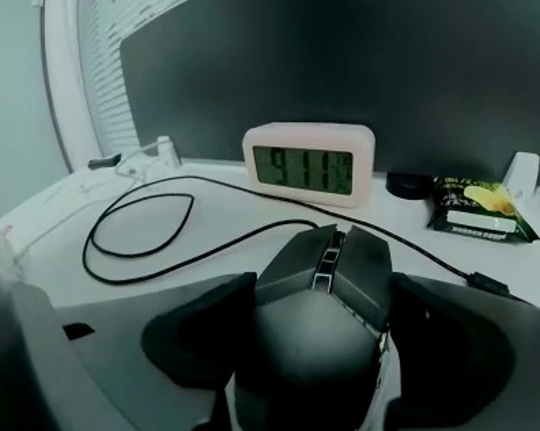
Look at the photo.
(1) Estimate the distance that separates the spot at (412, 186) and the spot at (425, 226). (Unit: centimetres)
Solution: 5.2 cm
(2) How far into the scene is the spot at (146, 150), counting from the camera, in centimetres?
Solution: 41.1 cm
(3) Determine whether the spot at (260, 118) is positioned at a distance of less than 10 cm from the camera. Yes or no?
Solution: No
